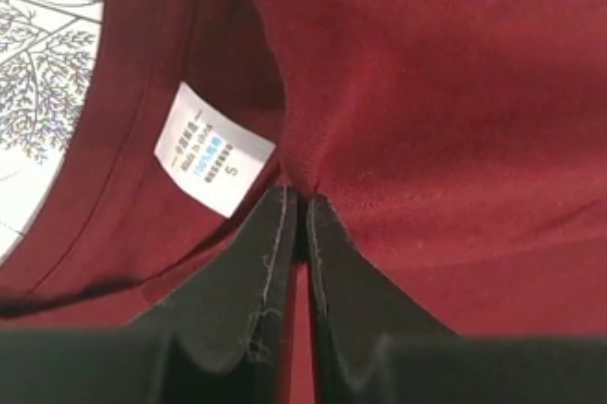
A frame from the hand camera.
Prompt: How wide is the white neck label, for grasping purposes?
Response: 3 centimeters.

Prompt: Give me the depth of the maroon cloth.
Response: 24 centimeters.

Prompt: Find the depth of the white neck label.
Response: 22 centimeters.

